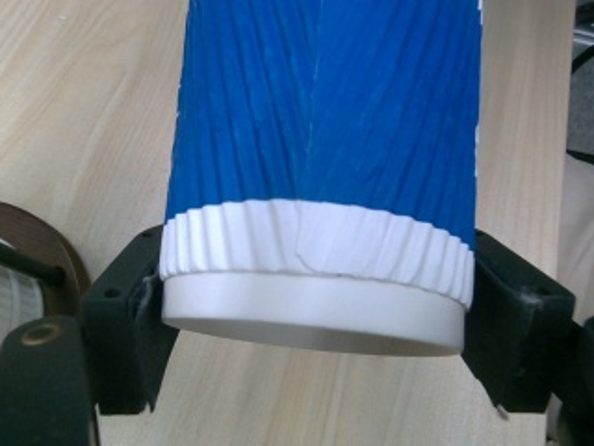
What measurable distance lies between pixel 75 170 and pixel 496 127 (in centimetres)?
21.5

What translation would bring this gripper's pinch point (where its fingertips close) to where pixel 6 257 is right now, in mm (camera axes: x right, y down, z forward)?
(-95, 4, 8)

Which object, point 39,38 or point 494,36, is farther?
point 494,36

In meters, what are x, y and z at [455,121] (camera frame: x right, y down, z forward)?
(0.024, -0.015, 0.063)

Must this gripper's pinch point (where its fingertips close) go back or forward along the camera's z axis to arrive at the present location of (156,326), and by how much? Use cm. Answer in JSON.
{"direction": "back", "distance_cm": 4.1}

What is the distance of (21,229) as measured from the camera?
0.16 metres

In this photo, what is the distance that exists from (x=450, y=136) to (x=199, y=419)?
147 millimetres

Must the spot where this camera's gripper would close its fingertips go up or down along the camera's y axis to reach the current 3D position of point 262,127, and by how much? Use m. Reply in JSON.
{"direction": "up", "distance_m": 0.021}

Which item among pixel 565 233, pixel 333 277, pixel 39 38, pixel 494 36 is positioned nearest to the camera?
pixel 333 277

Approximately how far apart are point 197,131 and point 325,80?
0.065ft

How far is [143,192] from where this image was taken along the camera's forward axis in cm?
18.7

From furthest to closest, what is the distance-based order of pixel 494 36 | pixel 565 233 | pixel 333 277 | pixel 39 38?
pixel 565 233 → pixel 494 36 → pixel 39 38 → pixel 333 277

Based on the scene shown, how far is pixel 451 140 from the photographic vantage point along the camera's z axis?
0.205 feet

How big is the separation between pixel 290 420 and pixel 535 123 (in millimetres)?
194

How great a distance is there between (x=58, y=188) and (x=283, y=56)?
169 millimetres

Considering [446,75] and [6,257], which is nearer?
[446,75]

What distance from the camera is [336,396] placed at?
0.548 feet

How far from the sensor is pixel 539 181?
0.688ft

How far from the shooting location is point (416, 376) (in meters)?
0.17

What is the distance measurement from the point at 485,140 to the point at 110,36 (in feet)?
0.69

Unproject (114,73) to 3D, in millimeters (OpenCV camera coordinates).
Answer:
(-97, -80, 207)

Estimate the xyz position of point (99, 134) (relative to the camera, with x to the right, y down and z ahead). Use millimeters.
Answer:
(-99, -44, 194)

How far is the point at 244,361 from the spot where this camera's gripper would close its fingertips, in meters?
0.08

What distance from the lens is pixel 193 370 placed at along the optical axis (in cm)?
16.4

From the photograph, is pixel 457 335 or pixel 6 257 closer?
pixel 457 335

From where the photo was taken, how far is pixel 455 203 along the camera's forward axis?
63 millimetres

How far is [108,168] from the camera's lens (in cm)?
18.9
